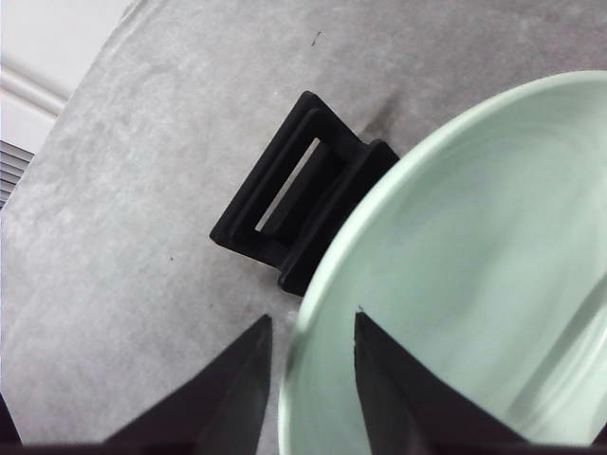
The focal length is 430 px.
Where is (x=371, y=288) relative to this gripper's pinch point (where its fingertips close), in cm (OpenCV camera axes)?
(2.0, -0.8, 2.5)

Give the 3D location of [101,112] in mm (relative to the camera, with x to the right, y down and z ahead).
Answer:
(-270, -147, 555)

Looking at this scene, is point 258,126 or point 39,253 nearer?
point 258,126

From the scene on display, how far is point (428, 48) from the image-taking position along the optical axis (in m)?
0.34

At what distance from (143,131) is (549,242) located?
0.45 m

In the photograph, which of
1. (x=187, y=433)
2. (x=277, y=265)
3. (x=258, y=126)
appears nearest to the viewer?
(x=187, y=433)

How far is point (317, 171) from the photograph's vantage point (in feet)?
0.93

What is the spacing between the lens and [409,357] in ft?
0.31

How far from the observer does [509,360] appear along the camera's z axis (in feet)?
0.63

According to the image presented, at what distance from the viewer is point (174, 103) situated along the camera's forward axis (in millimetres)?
483

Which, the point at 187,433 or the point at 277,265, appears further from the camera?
the point at 277,265

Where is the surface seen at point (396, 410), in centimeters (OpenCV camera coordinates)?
(1.6, 3.4, 7.9)

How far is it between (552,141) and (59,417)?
485 millimetres

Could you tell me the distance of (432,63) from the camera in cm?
33.0

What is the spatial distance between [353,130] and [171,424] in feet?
1.00

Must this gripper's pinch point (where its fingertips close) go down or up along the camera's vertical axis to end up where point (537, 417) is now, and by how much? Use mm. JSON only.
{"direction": "down", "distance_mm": 57}

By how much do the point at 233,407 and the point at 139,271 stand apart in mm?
380

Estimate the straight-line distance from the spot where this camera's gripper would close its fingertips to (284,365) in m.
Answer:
0.21

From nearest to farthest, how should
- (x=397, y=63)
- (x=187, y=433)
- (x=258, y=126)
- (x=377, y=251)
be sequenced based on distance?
1. (x=187, y=433)
2. (x=377, y=251)
3. (x=397, y=63)
4. (x=258, y=126)

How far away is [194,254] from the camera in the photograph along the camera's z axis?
398mm

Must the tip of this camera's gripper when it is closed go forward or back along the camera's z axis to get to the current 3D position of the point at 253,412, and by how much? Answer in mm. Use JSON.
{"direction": "back", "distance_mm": 24}

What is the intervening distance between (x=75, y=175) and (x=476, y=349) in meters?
0.53

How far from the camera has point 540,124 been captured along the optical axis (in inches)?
5.50

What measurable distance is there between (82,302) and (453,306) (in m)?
0.42

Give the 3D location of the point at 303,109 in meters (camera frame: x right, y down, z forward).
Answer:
(-0.005, -0.068, 0.247)

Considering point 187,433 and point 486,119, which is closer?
point 187,433

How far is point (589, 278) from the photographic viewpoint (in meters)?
0.19
